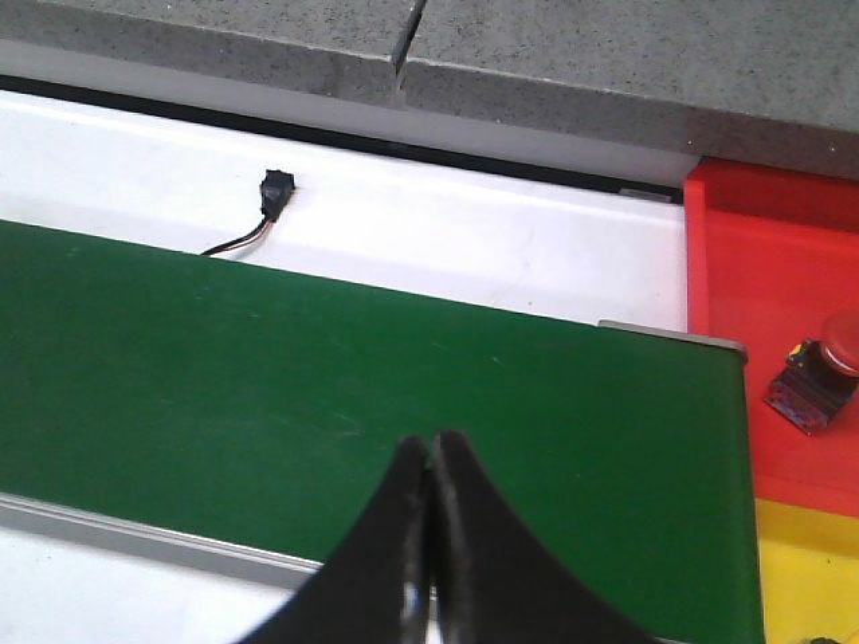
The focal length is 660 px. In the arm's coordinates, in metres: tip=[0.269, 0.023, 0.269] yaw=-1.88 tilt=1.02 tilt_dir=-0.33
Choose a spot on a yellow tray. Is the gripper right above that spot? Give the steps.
Yellow tray: pixel (810, 546)
Where the gripper would land: below the picture
Gap right in the picture ~ 0.209 m
Gap up in the picture ~ 0.070 m
Picture right, in the arm's axes = (cos(yaw), sin(yaw)) = (cos(-1.88), sin(-1.88)) = (-0.304, -0.953)
Picture up, in the arm's axes = (-sin(yaw), cos(yaw)) = (0.953, -0.304)
Move = gap right * picture right + gap up * picture up = 0.209 * (-0.304, -0.953) + 0.070 * (0.953, -0.304) = (0.003, -0.220) m
Goal = tip + move = (0.269, 0.023) + (0.003, -0.220) = (0.272, -0.197) m
Distance to move = sqrt(0.003**2 + (-0.220)**2) = 0.220 m
Lined up (within 0.02 m)? 0.220 >= 0.02, so no
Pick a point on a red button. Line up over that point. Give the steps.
Red button: pixel (839, 338)
Where the gripper would land: below the picture
Gap right in the picture ~ 0.219 m
Gap up in the picture ~ 0.154 m
Picture right, in the arm's axes = (cos(yaw), sin(yaw)) = (cos(-1.88), sin(-1.88)) = (-0.304, -0.953)
Picture up, in the arm's axes = (-sin(yaw), cos(yaw)) = (0.953, -0.304)
Move = gap right * picture right + gap up * picture up = 0.219 * (-0.304, -0.953) + 0.154 * (0.953, -0.304) = (0.080, -0.256) m
Goal = tip + move = (0.269, 0.023) + (0.080, -0.256) = (0.349, -0.233) m
Distance to move = sqrt(0.080**2 + (-0.256)**2) = 0.268 m
Already lined up (within 0.02 m)? 0.268 >= 0.02, so no
